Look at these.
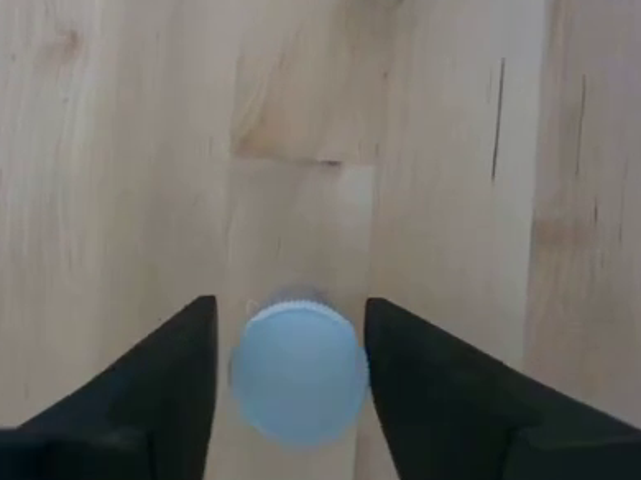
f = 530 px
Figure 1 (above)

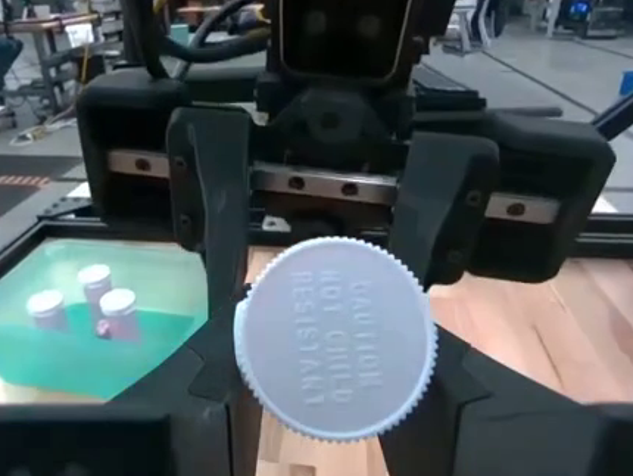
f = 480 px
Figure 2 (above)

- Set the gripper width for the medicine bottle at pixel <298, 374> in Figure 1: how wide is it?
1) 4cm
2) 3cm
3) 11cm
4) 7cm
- 2
